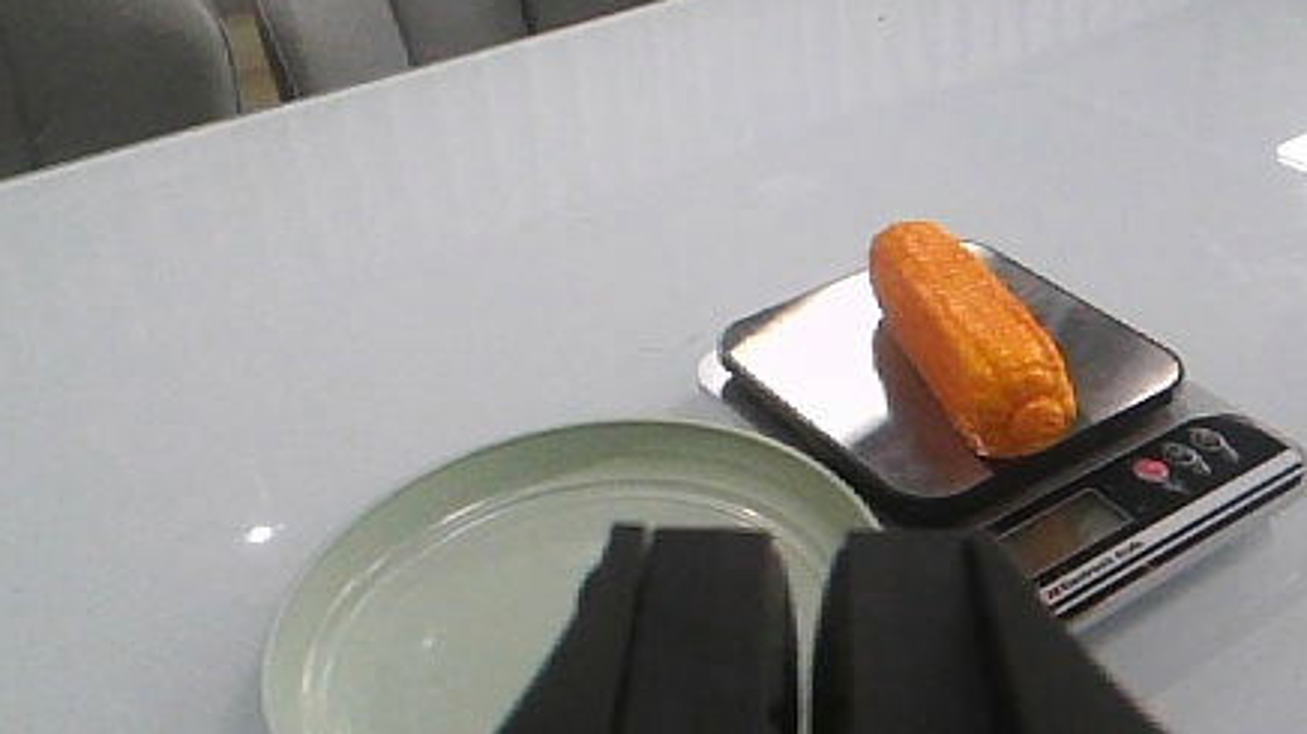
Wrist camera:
Estimate the camera's range to the scale. In meters, please.
0.515 meters

How broad is the corn? In meters, please.
0.043 meters

